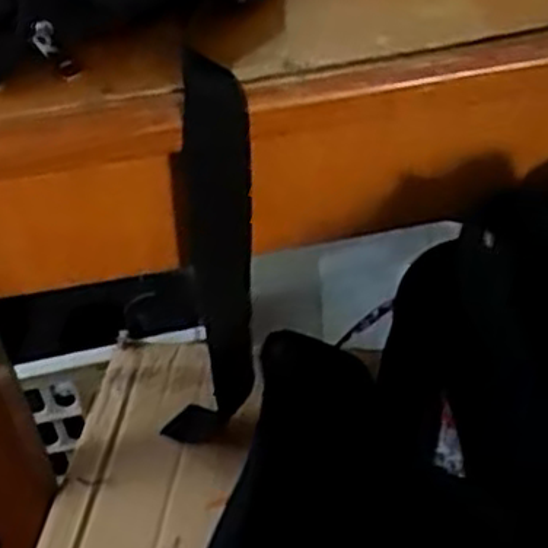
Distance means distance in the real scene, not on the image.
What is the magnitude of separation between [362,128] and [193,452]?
0.283 metres

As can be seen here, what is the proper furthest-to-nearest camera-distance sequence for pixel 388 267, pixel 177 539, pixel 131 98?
pixel 388 267 → pixel 177 539 → pixel 131 98

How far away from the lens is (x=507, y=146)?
0.501 meters

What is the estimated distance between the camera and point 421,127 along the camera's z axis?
0.469 meters

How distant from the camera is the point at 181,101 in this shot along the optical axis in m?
0.440

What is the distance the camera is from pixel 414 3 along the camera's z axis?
0.483m

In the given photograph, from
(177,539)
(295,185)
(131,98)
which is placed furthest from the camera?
(177,539)

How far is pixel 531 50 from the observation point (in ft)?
1.499

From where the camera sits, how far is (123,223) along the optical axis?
49.3 cm

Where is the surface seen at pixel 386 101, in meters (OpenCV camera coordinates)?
(0.055, -0.083, 0.452)

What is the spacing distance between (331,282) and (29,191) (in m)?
0.679

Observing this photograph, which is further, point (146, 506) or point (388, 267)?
point (388, 267)

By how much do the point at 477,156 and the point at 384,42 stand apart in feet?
0.293

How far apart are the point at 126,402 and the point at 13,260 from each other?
0.208m

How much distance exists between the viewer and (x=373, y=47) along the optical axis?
457mm

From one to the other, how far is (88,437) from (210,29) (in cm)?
33.3

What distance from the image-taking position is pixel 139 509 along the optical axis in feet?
1.985

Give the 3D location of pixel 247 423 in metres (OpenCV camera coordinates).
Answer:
(-0.019, 0.103, 0.646)

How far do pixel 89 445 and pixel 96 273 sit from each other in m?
0.196

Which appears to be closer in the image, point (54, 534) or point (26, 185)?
point (26, 185)

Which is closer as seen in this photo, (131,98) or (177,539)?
(131,98)

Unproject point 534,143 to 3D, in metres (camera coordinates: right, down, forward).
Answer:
(0.140, -0.070, 0.505)

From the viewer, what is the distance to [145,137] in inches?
17.49
